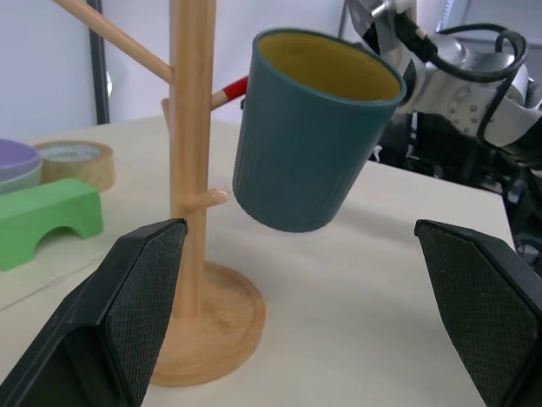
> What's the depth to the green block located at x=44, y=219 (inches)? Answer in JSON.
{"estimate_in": 12.9}
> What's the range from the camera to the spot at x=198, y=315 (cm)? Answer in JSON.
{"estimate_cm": 26.9}
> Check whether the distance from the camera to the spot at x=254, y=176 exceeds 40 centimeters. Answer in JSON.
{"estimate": false}
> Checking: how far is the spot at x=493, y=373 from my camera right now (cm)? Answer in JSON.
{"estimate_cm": 6.7}
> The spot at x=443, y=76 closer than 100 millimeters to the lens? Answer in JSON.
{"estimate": false}
